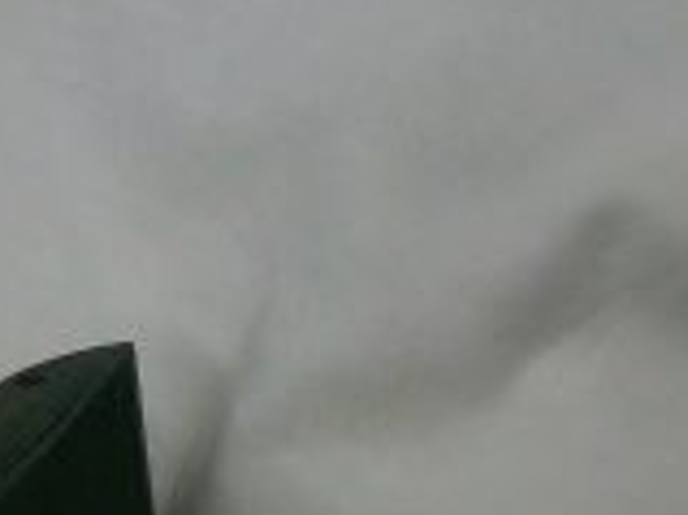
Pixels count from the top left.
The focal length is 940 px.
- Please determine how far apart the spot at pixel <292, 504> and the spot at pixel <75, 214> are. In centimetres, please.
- About 3.9 centimetres apart.
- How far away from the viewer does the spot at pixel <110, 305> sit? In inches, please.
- It's roughly 3.8 inches from the lens.
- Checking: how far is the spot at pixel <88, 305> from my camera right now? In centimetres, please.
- The spot at pixel <88, 305> sits about 9.8 centimetres away.
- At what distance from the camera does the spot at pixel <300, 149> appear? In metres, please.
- The depth is 0.103 metres.
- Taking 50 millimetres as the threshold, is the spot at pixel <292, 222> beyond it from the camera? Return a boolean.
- True
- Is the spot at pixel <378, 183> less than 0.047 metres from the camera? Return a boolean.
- False
